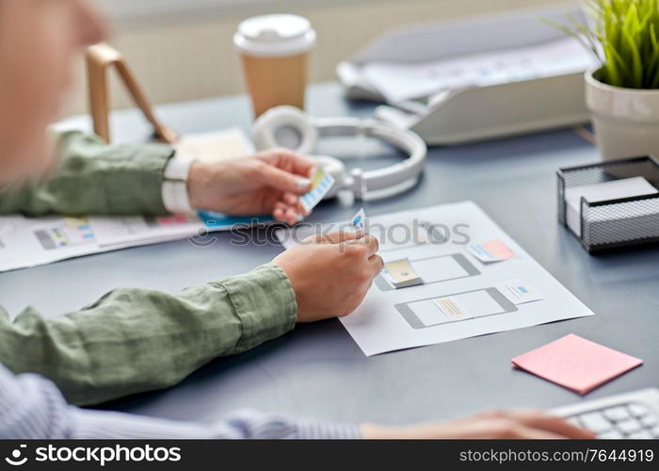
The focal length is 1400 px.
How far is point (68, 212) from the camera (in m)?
1.485
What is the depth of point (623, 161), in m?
1.413
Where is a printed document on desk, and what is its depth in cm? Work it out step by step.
Position in the image: (450, 284)
Edges: (281, 238), (591, 312)
Size in the image = sqrt((591 - 281)**2 + (312 - 238)**2) = 319 px
Physical size ~ 29.6 cm
Depth = focal length * physical size / size in the image = 1400 * 29.6 / 319 = 129.9 cm
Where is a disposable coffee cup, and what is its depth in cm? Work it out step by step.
Position in the image: (275, 58)
Edges: (275, 15), (276, 105)
Size in the image = sqrt((276 - 275)**2 + (105 - 15)**2) = 90 px
Physical size ~ 10.6 cm
Depth = focal length * physical size / size in the image = 1400 * 10.6 / 90 = 164.9 cm
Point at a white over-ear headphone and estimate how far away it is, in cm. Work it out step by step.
Position in the image: (358, 180)
Edges: (256, 121), (420, 172)
Size in the image = sqrt((420 - 256)**2 + (172 - 121)**2) = 172 px
Physical size ~ 19.5 cm
Depth = focal length * physical size / size in the image = 1400 * 19.5 / 172 = 158.7 cm
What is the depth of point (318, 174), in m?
1.486
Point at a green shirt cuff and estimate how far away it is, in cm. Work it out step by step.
Position in the image: (262, 304)
Edges: (261, 266), (263, 341)
Size in the image = sqrt((263 - 261)**2 + (341 - 266)**2) = 75 px
Physical size ~ 6.7 cm
Depth = focal length * physical size / size in the image = 1400 * 6.7 / 75 = 125.1 cm
